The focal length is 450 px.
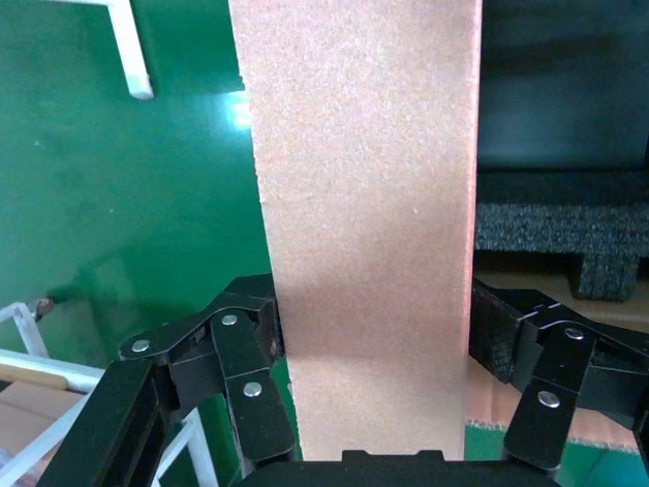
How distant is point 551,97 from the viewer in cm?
37.8

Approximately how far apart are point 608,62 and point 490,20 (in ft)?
0.323

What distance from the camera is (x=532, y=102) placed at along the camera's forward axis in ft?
1.261

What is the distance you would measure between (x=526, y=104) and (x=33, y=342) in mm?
2289

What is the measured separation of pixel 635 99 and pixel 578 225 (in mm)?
121

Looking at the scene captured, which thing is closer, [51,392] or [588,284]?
[588,284]

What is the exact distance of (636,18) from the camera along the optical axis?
1.092 feet

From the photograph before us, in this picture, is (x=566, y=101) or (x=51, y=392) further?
(x=51, y=392)

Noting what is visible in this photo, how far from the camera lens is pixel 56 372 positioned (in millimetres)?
1368

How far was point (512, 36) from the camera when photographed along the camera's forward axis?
36.7cm

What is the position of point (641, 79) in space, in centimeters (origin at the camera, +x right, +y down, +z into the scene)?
(25.1, -13.0, 35.0)

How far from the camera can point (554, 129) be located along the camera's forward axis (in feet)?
1.272

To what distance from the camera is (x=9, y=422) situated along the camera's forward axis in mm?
1221

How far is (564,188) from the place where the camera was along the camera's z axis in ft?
1.193

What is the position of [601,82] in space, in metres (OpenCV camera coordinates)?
(0.225, -0.131, 0.359)

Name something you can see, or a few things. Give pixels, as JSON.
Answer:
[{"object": "box", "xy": [369, 203]}]

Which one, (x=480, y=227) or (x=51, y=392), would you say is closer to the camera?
(x=480, y=227)
